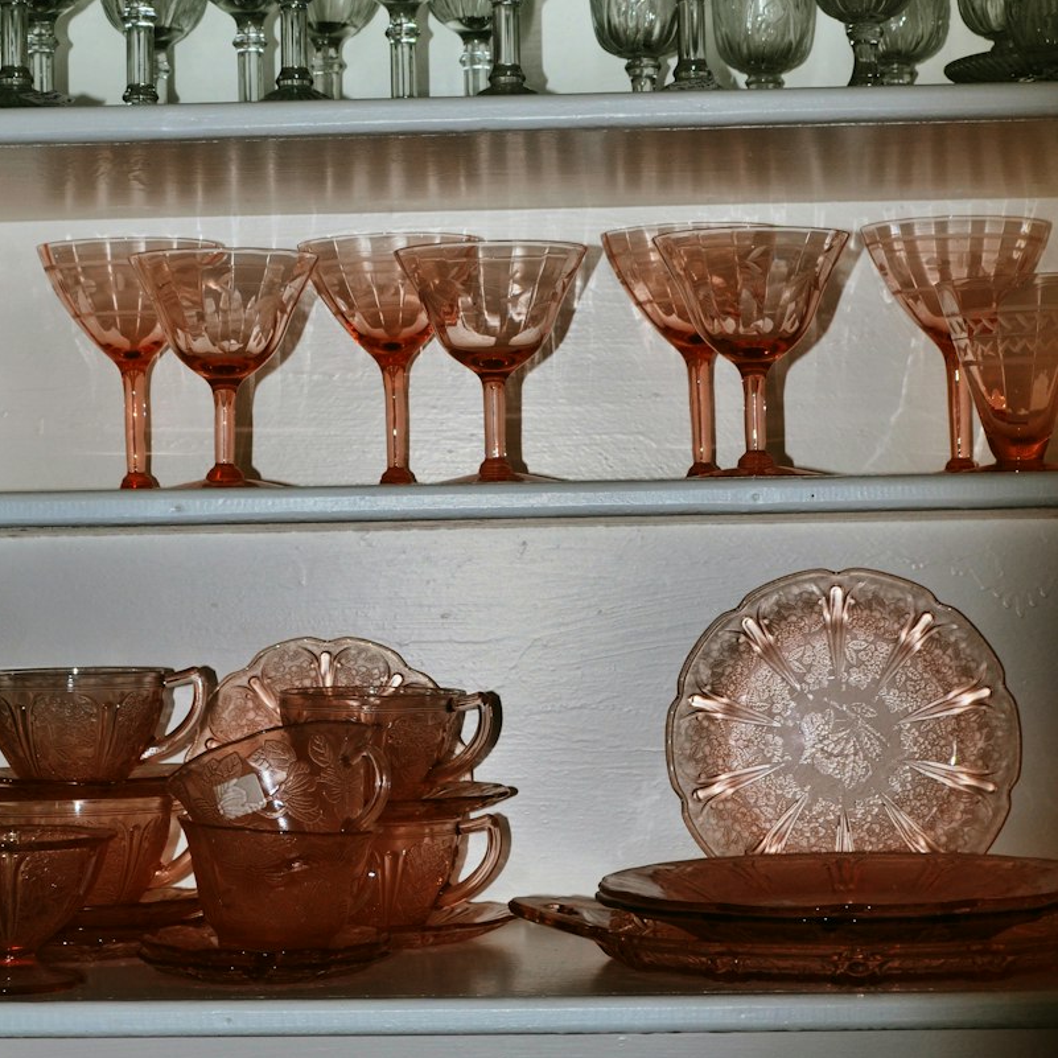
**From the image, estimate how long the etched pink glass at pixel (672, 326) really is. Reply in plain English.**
About 0.5 ft.

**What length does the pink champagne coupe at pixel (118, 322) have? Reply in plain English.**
Somewhere around 0.5 ft.

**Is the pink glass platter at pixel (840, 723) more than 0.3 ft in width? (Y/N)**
Y

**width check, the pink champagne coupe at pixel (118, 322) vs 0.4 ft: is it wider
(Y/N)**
N

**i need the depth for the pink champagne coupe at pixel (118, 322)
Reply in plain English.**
I'd say 5.5 ft.

